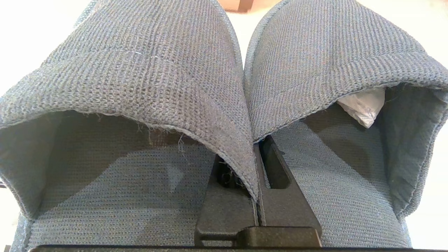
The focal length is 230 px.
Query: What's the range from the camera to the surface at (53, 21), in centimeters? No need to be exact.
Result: 62
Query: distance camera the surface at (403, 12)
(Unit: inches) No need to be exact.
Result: 28
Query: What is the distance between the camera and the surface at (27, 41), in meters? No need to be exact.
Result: 0.61
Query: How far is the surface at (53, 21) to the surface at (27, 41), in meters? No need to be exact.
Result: 0.08
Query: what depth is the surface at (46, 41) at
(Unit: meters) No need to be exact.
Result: 0.61
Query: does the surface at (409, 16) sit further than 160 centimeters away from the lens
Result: No
